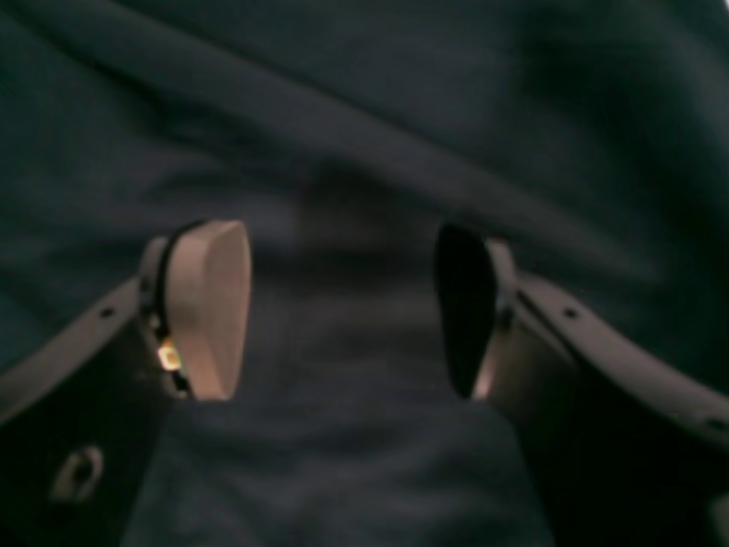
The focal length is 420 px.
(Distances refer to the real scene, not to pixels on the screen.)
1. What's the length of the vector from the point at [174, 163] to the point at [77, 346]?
10.8 cm
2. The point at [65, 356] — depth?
6.5 cm
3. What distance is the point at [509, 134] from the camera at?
15.4 cm
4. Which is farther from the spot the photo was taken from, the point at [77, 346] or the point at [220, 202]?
the point at [220, 202]
